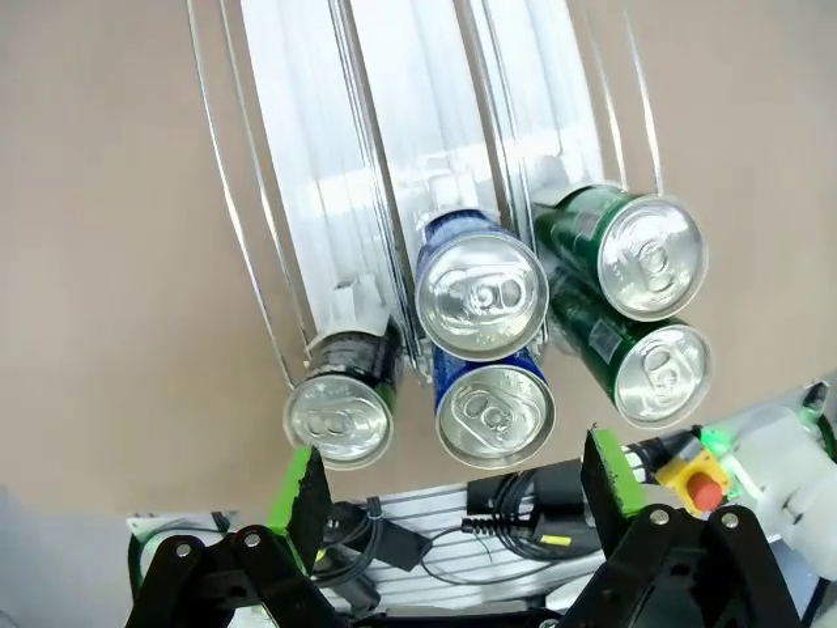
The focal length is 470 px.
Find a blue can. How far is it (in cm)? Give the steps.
Pixel: (481, 295)
Edges: (416, 286), (547, 286)
Span in the image = 547 - 416 = 131 px
True span: about 5.0 cm
Distance = focal length * true span / span in the image = 470 * 5.0 / 131 = 17.9 cm
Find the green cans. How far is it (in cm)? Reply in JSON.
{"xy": [634, 255], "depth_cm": 17.3}
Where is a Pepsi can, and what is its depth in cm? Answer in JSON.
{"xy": [495, 416], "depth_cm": 19.5}
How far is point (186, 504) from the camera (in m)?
0.39
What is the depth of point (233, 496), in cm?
38.7
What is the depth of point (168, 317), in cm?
33.3
